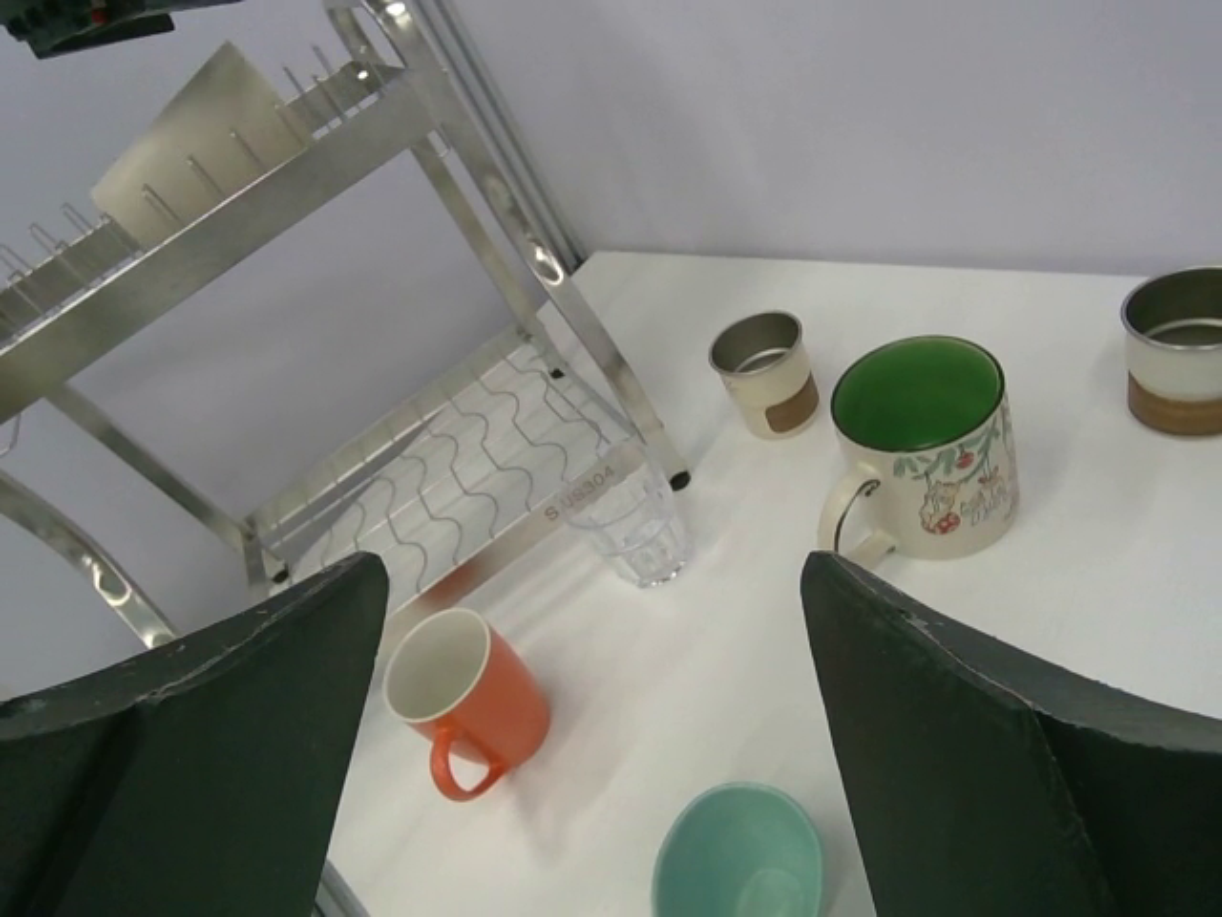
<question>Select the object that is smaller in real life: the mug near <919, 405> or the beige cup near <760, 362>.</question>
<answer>beige cup</answer>
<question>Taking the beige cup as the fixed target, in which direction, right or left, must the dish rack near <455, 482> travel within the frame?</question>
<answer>right</answer>
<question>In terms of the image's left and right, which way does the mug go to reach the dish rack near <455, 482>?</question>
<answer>left</answer>
